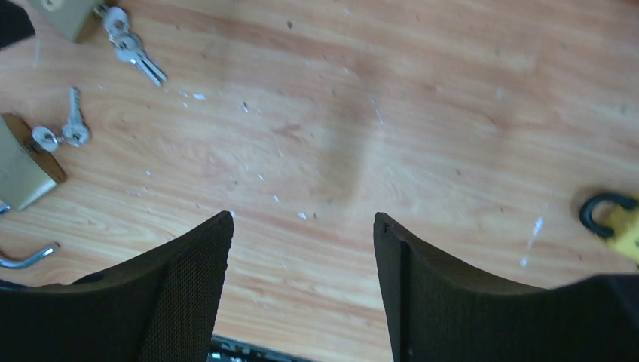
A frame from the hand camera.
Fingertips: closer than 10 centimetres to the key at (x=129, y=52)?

nope

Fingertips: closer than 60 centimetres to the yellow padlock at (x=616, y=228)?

yep

